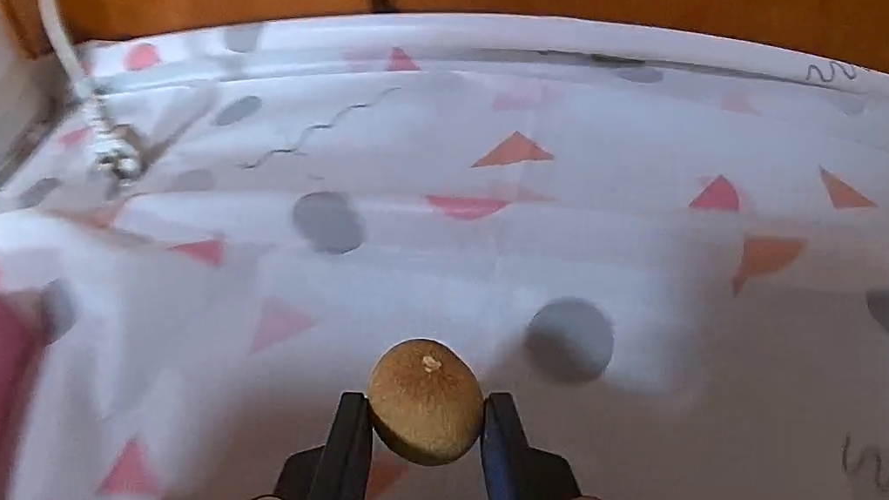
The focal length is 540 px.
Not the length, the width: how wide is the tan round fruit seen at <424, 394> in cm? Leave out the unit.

2.7

